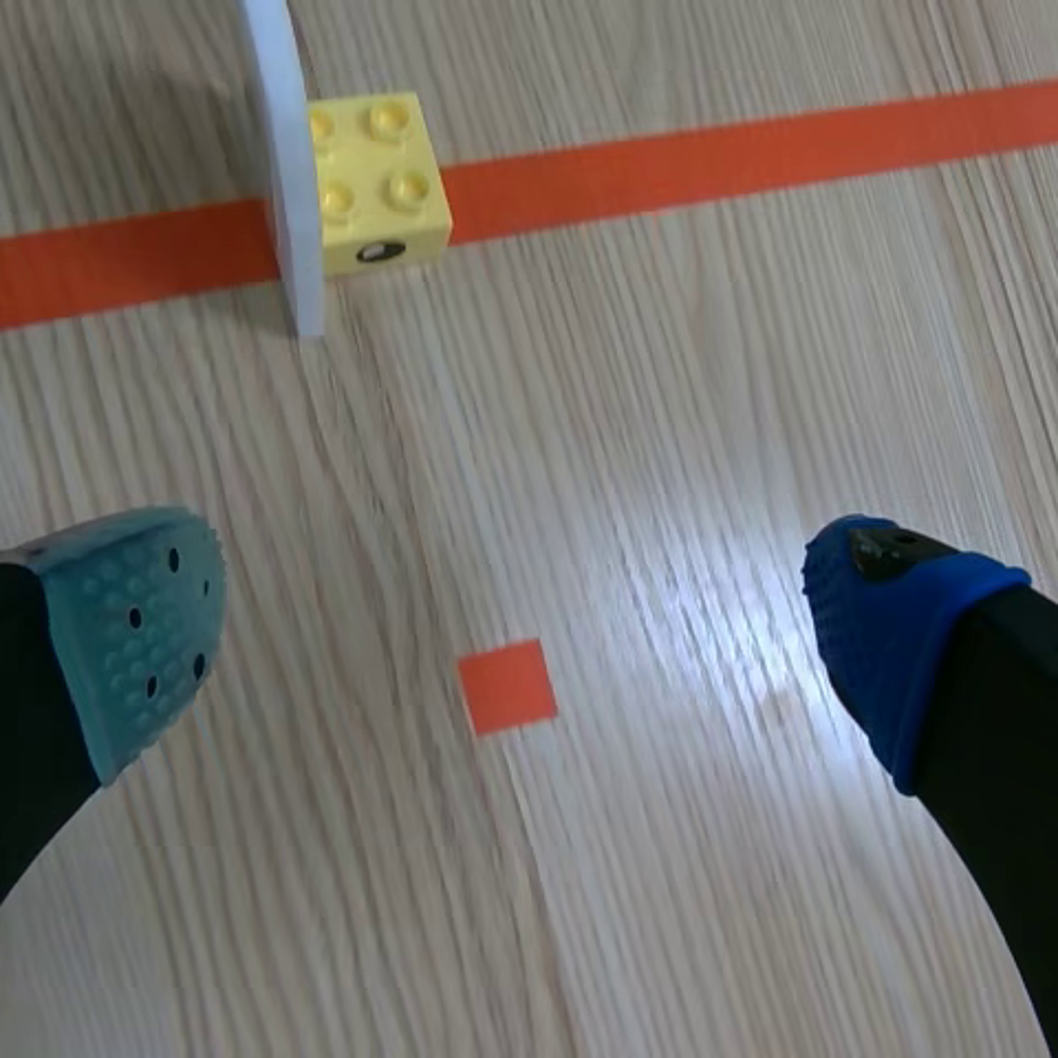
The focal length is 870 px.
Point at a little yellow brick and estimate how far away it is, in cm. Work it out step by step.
Pixel: (384, 203)
Edge pixels: (372, 97), (390, 264)
Size in the image = sqrt((390 - 372)^2 + (264 - 97)^2) = 168 px
Actual size ≈ 3.5 cm
Distance from the camera = focal length * actual size / size in the image = 870 * 3.5 / 168 = 18.1 cm
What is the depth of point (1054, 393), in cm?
25.0
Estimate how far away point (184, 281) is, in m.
0.193
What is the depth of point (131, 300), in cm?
19.0
